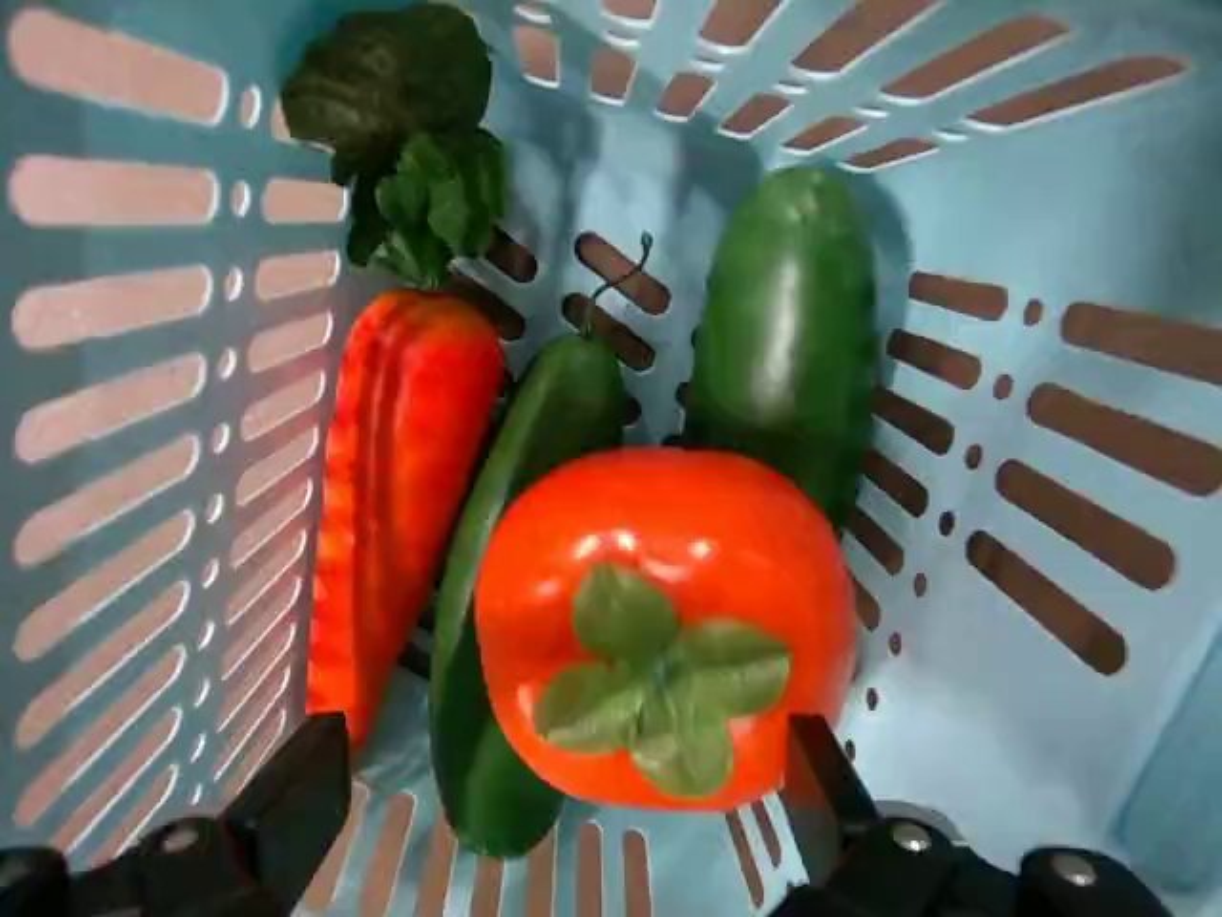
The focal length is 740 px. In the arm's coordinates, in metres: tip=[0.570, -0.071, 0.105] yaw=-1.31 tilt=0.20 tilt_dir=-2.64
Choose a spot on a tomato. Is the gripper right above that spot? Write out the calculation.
Tomato: pixel (774, 554)
Where the gripper would land: (573, 699)
Offset right in the picture ≈ 0.044 m
Offset up in the picture ≈ 0.032 m
Picture right, in the arm's axes = (cos(yaw), sin(yaw)) = (cos(-1.31), sin(-1.31)) = (0.258, -0.966)
Picture up, in the arm's axes = (-sin(yaw), cos(yaw)) = (0.966, 0.258)
Move = offset right * picture right + offset up * picture up = 0.044 * (0.258, -0.966) + 0.032 * (0.966, 0.258) = (0.042, -0.034) m
New position = tip + move = (0.570, -0.071) + (0.042, -0.034) = (0.612, -0.105) m
Length of the move = sqrt(0.042^2 + (-0.034)^2) = 0.054 m
Lined up (within 0.02 m)? 0.054 >= 0.02, so no
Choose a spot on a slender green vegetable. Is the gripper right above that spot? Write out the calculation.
Slender green vegetable: pixel (501, 767)
Where the gripper would land: (573, 699)
Offset right in the picture ≈ -0.022 m
Offset up in the picture ≈ -0.043 m
Picture right, in the arm's axes = (cos(yaw), sin(yaw)) = (cos(-1.31), sin(-1.31)) = (0.258, -0.966)
Picture up, in the arm's axes = (-sin(yaw), cos(yaw)) = (0.966, 0.258)
Move = offset right * picture right + offset up * picture up = -0.022 * (0.258, -0.966) + (-0.043) * (0.966, 0.258) = (-0.047, 0.010) m
New position = tip + move = (0.570, -0.071) + (-0.047, 0.010) = (0.523, -0.061) m
Length of the move = sqrt((-0.047)^2 + 0.010^2) = 0.048 m
Lined up (within 0.02 m)? 0.048 >= 0.02, so no
